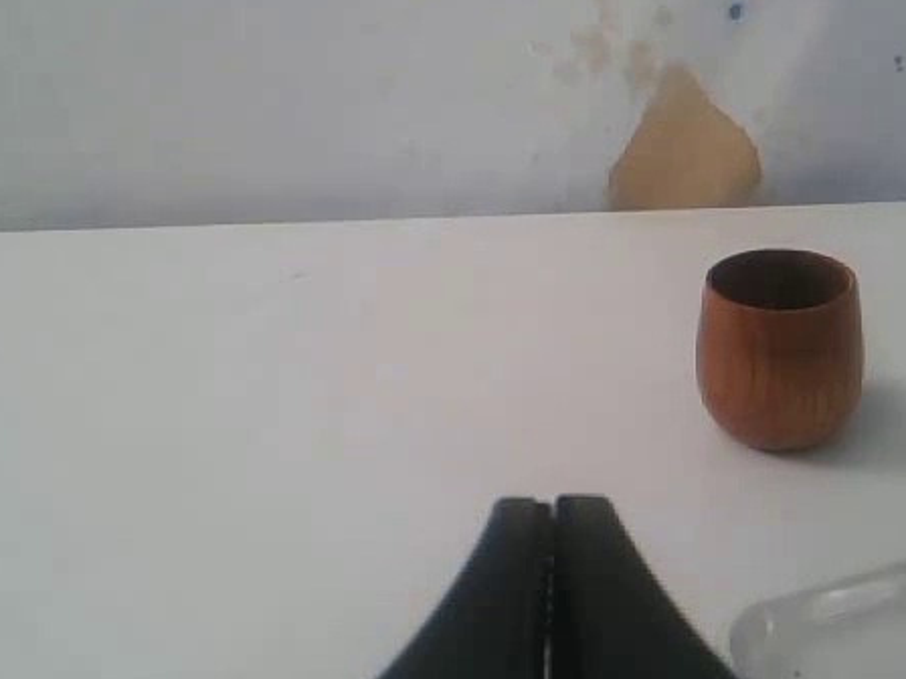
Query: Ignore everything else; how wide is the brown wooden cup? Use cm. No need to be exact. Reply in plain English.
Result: The physical width of the brown wooden cup comes out to 7 cm.
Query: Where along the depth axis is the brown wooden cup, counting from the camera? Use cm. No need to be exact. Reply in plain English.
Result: The z-distance from the camera to the brown wooden cup is 41 cm.
